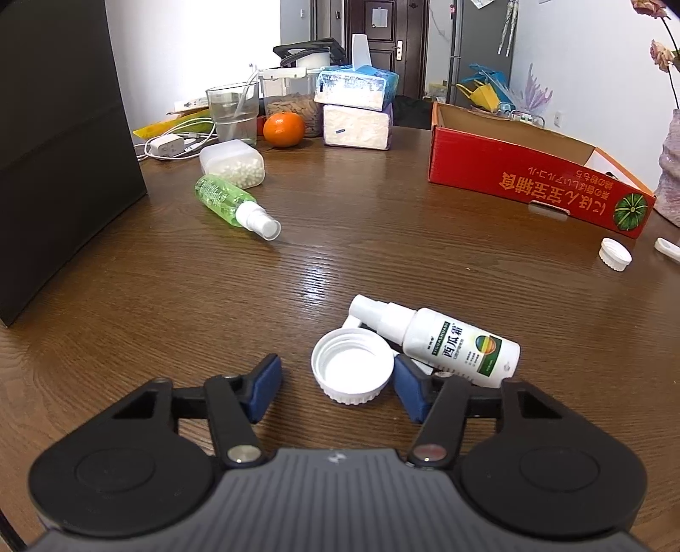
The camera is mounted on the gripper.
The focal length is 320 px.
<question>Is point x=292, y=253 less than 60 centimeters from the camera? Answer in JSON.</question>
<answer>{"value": true}</answer>
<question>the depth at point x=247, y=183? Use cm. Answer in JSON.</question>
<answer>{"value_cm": 33.7}</answer>
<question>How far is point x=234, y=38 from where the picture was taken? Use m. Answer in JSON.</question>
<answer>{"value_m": 2.002}</answer>
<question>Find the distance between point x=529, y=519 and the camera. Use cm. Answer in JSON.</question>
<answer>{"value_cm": 3.5}</answer>
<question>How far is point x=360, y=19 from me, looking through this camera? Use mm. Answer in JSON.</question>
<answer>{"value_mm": 3294}</answer>
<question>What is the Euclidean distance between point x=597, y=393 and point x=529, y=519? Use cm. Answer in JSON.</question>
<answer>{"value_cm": 17.4}</answer>
